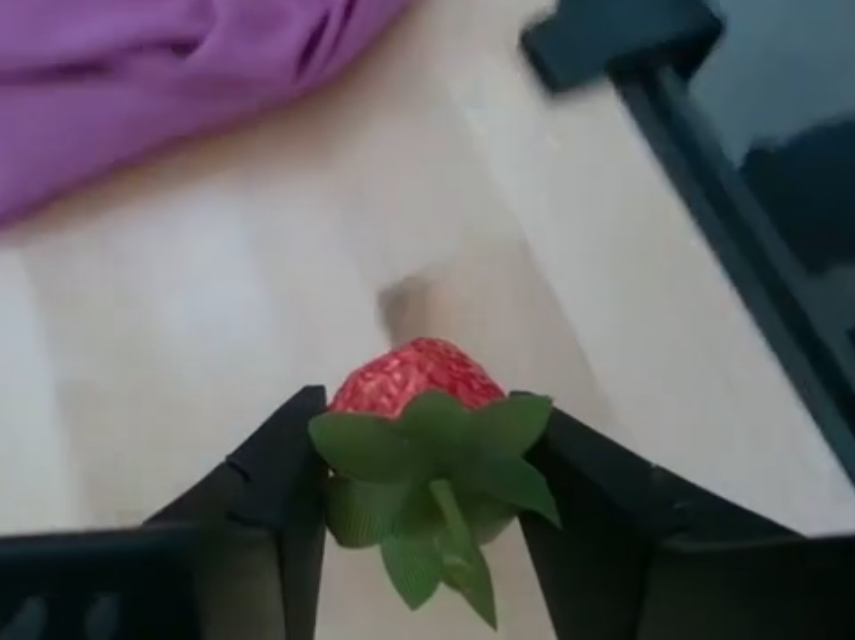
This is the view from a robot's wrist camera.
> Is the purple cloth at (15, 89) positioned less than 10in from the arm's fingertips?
yes
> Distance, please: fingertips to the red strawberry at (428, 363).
I'd put it at 1.8cm.
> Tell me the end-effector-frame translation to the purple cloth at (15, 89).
Move 11.6cm left, 6.1cm up and 8.4cm forward.
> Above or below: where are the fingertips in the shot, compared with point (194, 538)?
In the shot, the fingertips are above point (194, 538).
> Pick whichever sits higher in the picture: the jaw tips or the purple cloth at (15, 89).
In the picture, the purple cloth at (15, 89) appears higher than the jaw tips.
